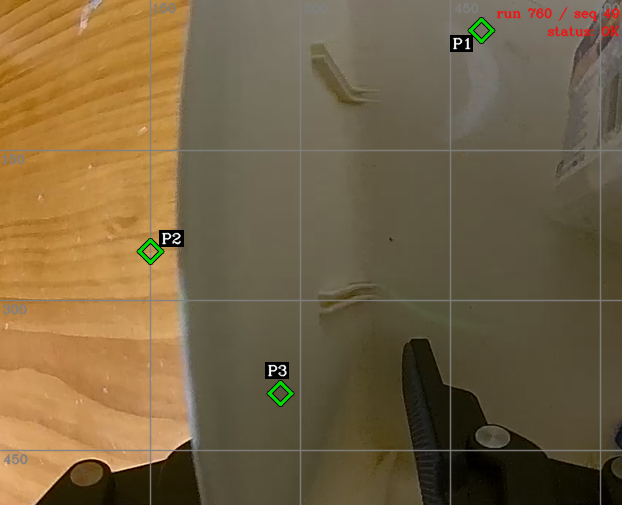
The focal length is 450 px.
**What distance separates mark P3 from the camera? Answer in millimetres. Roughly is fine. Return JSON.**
{"answer_mm": 79}

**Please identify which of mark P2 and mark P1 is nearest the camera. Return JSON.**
{"answer": "mark P1"}

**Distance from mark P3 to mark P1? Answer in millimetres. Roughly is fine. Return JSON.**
{"answer_mm": 122}

